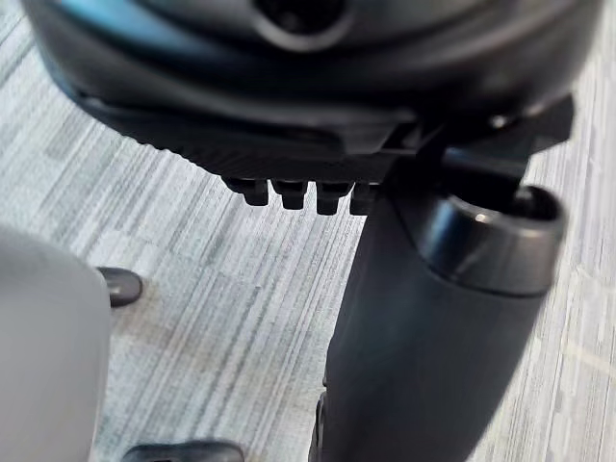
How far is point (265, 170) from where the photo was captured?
0.214 feet

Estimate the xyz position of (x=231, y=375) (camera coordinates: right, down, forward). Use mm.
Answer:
(-159, 230, 515)

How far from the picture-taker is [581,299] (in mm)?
905

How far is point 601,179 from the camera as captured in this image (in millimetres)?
1025

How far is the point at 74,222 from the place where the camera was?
1.562 ft

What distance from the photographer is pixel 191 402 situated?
49.0cm

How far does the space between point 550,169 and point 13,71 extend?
134.0 centimetres

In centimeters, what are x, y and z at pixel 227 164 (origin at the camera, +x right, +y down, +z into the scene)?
(-2.0, -1.8, 6.2)

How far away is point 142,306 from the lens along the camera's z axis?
484 mm

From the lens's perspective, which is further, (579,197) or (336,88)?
(579,197)

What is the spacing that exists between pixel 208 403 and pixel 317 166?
55.7 centimetres

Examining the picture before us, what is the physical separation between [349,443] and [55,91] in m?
0.709

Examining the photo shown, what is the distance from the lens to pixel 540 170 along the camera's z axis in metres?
0.902

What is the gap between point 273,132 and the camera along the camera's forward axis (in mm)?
46

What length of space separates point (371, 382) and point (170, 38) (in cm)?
6.2

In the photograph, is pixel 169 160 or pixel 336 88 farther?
pixel 169 160

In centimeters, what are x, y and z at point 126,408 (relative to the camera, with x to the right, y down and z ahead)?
(-30.9, 25.8, 46.0)

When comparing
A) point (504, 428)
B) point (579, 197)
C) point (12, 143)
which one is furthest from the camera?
point (579, 197)

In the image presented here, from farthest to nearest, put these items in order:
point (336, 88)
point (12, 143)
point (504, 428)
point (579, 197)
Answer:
point (579, 197), point (504, 428), point (12, 143), point (336, 88)

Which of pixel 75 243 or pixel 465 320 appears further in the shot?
pixel 75 243

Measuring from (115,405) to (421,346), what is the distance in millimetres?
581

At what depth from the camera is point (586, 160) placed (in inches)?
39.47
